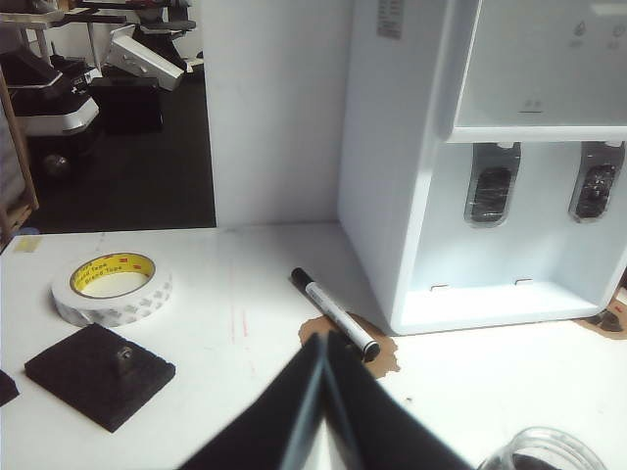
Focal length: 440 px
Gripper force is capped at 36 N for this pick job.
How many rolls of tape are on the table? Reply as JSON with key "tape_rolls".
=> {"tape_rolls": 1}
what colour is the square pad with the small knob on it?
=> The square pad is black.
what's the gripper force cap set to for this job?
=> The gripper force is capped at 36 N.
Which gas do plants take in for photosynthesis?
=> carbon dioxide
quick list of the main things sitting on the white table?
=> tape roll, marker, black square pad, glass jar, white dispenser-like unit
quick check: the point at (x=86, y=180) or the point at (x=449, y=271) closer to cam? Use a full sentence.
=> Checking the point at (x=86, y=180) against the point at (x=449, y=271), the one with less depth is the point at (x=449, y=271).
